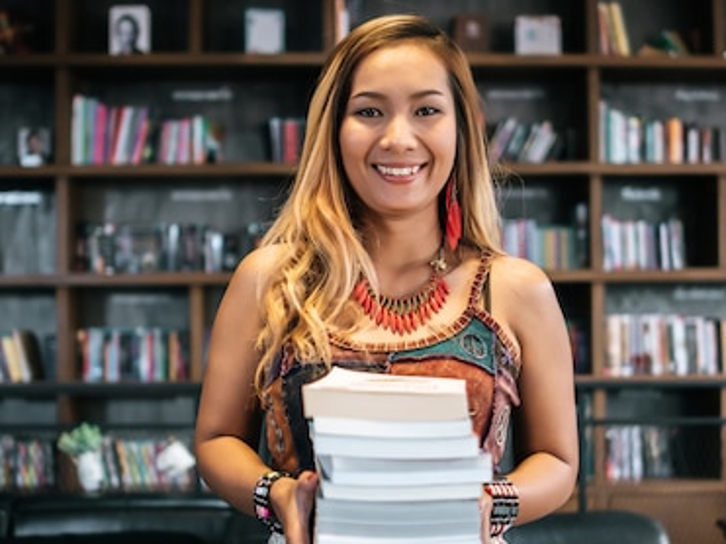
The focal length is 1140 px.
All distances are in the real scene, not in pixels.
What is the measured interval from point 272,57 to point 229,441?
360 centimetres

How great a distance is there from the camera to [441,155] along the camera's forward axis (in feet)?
3.78

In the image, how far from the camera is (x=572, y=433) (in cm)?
123

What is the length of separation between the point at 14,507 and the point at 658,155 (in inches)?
117

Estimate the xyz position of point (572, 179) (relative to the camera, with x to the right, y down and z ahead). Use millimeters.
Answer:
(915, -406, 4959)

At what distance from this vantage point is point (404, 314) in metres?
1.18

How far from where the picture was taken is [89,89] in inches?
196

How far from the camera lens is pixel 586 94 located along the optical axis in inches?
186

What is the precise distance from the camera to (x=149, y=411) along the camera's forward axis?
195 inches

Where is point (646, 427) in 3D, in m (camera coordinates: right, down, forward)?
(1.22, 0.67, 4.86)

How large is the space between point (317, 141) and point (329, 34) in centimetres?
350

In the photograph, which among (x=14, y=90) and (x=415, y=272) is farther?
(x=14, y=90)

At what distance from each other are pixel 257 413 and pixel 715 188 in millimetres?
3947

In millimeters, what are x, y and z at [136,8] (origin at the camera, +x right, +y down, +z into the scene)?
(-943, -1094, 4770)

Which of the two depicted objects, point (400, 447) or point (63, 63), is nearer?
point (400, 447)

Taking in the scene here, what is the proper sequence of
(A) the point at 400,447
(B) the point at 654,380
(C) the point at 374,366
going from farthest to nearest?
(B) the point at 654,380
(C) the point at 374,366
(A) the point at 400,447

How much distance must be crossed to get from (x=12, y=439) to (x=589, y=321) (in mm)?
2434

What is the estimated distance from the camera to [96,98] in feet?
16.3

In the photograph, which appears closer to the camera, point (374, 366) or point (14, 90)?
point (374, 366)

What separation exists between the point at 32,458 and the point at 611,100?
2931 millimetres

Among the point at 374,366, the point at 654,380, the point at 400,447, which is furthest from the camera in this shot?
the point at 654,380

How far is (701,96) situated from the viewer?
513 centimetres

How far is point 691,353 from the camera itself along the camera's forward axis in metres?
4.82
